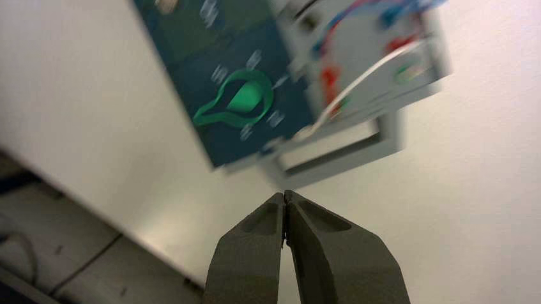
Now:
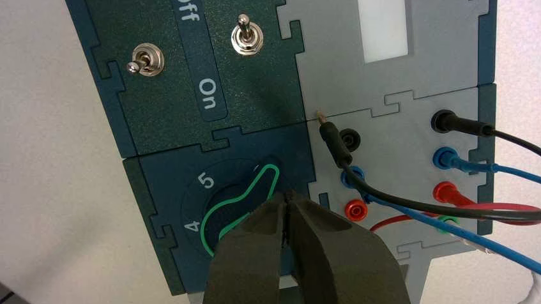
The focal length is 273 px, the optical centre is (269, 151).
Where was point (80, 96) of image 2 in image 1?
[132, 59]
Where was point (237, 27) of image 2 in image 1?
out of view
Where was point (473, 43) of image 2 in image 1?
out of view
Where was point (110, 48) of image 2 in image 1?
out of view
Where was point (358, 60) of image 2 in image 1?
out of view
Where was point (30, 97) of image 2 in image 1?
[101, 67]
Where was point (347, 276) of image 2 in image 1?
on the gripper
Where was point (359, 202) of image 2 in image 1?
[331, 67]
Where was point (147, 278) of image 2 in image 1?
[201, 197]
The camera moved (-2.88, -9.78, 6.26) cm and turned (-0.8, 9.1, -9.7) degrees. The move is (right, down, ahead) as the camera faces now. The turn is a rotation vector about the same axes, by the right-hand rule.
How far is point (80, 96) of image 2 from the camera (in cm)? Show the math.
Match in image 1: (132, 59)
Lens distortion: small
With the camera's turn undone = (132, 59) rotated by (0.8, -9.1, 9.7) degrees = (92, 18)
Parallax in y = 18 - 96 = -78 px
Pixels from centre = 18 - 151 = -133 px
Depth = (focal length * move down - pixels from centre * move ahead) / parallax = (273 * (-9.78) - (-133) * 6.26) / (-78) = (-2669.94 - (-832.58)) / (-78) = -1837.36 / (-78) = 23.6 cm
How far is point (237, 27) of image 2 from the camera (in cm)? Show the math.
Match in image 1: out of view, so can't triangulate
Depth: about 14.1 cm
